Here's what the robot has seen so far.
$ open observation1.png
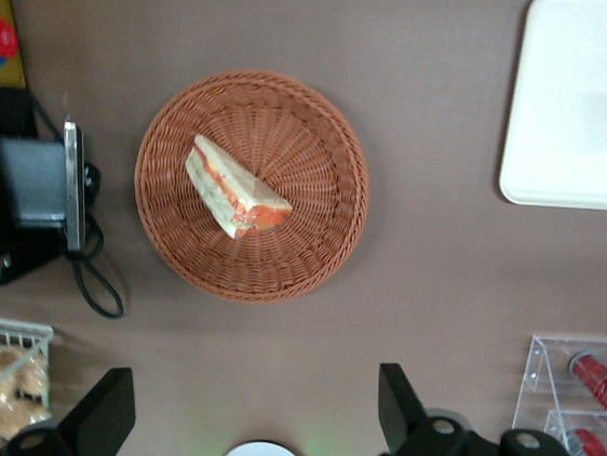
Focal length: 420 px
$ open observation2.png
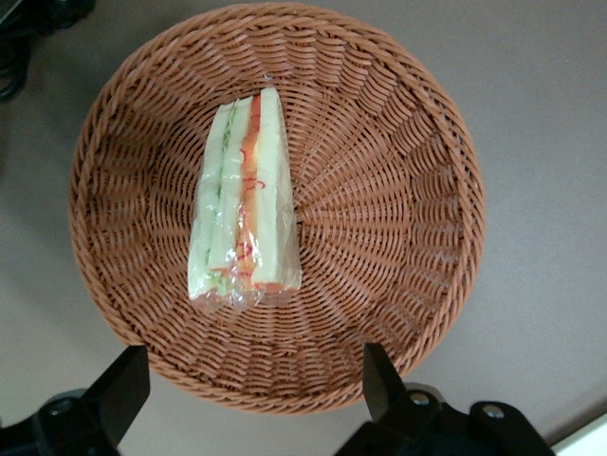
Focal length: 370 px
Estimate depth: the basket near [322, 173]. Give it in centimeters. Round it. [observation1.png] Roughly 55 centimetres.
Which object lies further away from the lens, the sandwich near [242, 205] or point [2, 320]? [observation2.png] Point [2, 320].
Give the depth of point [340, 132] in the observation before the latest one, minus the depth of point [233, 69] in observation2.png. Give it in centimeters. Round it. 23 centimetres.
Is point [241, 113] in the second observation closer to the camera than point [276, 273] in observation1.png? Yes.
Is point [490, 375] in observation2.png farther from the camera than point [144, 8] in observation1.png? No.
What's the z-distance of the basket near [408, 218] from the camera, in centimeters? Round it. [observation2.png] Roughly 29 centimetres.
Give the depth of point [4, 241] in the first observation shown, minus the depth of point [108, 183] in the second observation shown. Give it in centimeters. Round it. 24 centimetres.
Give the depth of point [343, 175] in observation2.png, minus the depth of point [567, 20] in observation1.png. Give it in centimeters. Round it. -22 centimetres.
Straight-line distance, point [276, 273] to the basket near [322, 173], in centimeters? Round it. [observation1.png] Roughly 15 centimetres.
